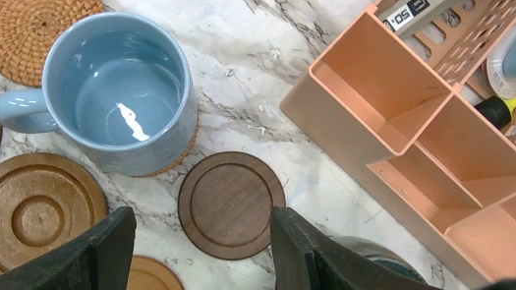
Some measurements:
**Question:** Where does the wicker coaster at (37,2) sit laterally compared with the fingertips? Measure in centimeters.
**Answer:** Left: 14.6 centimeters

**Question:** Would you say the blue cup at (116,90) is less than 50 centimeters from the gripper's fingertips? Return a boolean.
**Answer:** True

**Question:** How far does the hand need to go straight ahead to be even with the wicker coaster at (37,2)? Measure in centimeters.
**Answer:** About 23.9 centimeters

